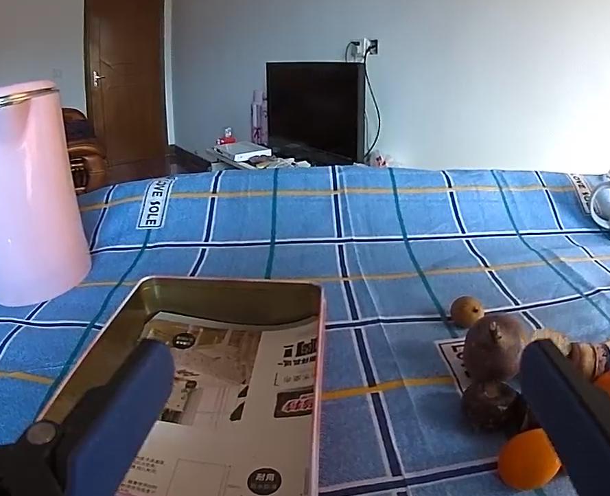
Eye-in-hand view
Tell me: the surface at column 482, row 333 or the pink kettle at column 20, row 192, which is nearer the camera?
The surface at column 482, row 333.
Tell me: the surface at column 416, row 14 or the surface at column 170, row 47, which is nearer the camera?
The surface at column 416, row 14.
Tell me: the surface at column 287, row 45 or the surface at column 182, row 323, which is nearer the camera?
The surface at column 182, row 323.
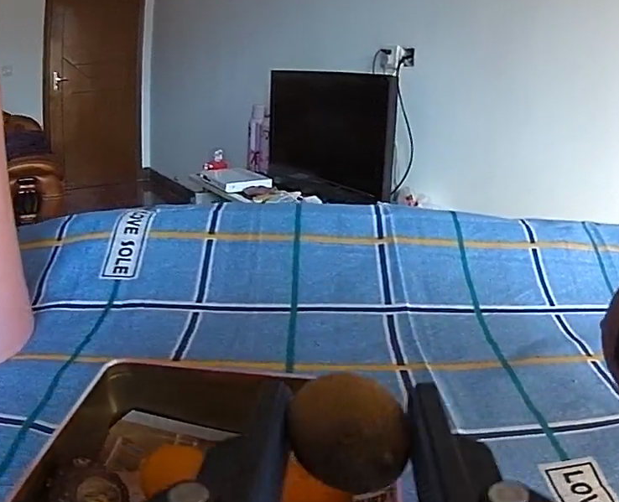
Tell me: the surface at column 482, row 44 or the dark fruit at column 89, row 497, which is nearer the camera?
The dark fruit at column 89, row 497.
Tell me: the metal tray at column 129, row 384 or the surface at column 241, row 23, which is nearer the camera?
The metal tray at column 129, row 384.
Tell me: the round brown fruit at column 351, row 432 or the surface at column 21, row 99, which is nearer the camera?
The round brown fruit at column 351, row 432.
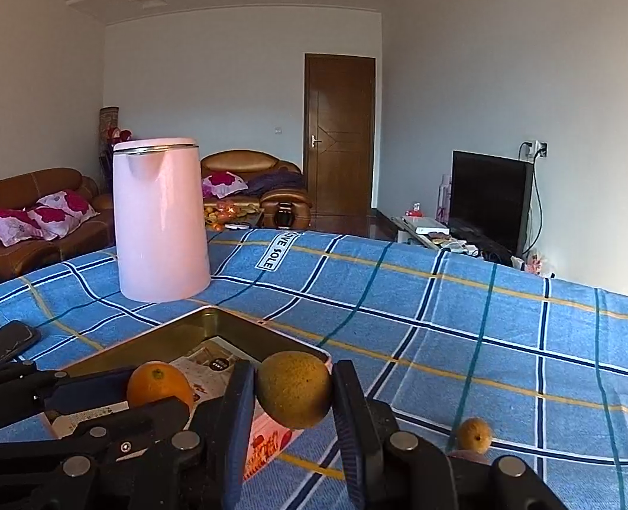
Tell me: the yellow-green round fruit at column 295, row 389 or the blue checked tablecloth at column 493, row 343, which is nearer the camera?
The yellow-green round fruit.
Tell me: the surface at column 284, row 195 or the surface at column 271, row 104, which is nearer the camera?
The surface at column 284, row 195.
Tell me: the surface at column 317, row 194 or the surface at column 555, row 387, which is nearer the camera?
The surface at column 555, row 387.
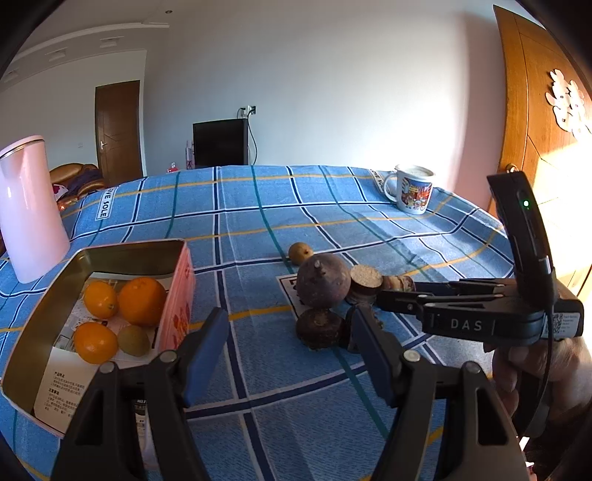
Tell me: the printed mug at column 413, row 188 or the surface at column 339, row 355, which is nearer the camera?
The surface at column 339, row 355.
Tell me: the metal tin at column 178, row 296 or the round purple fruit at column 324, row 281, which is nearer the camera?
The metal tin.
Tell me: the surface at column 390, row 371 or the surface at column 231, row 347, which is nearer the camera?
The surface at column 390, row 371.
